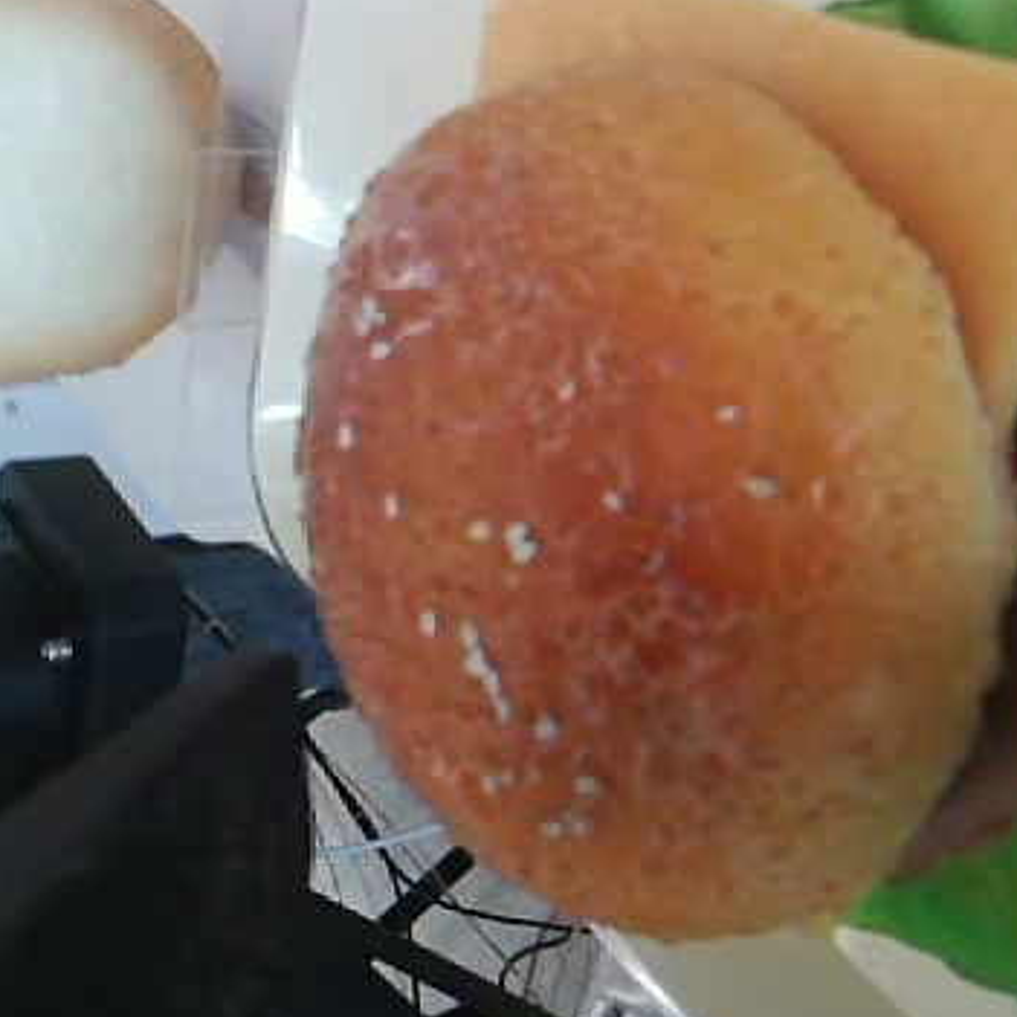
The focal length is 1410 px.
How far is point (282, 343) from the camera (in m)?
0.287
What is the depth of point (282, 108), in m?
0.283
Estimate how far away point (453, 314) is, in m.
0.133
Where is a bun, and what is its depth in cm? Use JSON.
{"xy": [670, 543], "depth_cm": 11.9}
